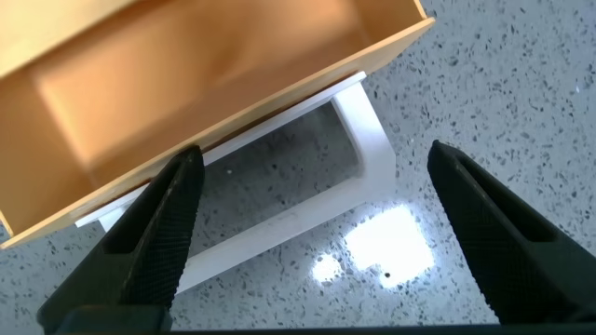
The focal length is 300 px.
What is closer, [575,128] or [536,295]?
[536,295]

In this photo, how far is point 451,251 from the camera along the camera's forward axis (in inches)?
7.30

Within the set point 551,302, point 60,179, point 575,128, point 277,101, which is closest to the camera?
point 551,302

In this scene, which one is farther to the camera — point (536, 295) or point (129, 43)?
point (129, 43)

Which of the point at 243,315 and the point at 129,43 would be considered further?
the point at 243,315

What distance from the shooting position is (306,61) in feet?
0.536

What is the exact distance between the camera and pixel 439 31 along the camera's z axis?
0.176 metres

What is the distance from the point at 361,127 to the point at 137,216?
10.0 cm

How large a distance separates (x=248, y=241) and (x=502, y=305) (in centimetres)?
10.8

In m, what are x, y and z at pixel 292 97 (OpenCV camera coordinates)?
(0.000, -0.027, 0.120)

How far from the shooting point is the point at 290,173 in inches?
7.34

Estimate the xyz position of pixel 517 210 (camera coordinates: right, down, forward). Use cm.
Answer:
(6.2, 1.2, 8.2)

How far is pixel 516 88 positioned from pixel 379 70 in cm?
8.1

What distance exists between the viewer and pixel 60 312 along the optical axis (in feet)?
0.198

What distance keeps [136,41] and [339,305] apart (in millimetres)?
197

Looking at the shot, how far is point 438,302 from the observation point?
0.617 feet

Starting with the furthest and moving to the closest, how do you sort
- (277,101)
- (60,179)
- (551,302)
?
(60,179)
(277,101)
(551,302)

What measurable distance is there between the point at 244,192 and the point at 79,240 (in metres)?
0.114

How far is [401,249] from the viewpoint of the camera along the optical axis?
18.7 centimetres

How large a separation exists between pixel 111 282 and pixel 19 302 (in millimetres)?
207

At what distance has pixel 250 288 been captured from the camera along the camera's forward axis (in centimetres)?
19.3

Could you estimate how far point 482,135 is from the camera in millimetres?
179

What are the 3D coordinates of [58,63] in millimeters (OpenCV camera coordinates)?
(-127, -56, 161)
